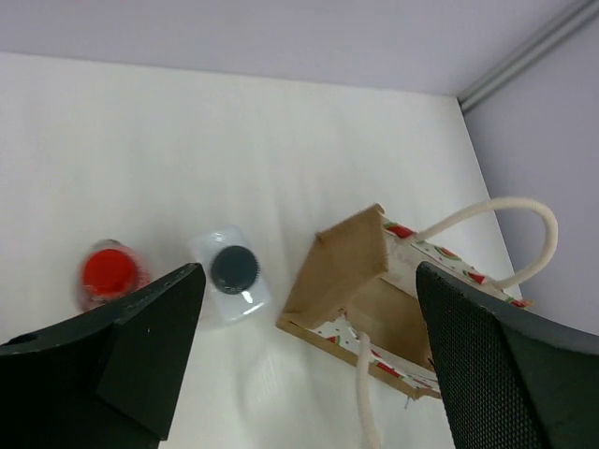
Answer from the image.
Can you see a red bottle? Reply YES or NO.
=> YES
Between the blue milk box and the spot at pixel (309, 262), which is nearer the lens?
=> I don't see a blue milk box.
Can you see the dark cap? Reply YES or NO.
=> YES
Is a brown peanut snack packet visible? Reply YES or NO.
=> NO
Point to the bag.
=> (360, 281)
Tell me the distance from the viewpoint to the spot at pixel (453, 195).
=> Maybe 63.7 centimetres.
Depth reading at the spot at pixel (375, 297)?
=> That's 50.7 centimetres.
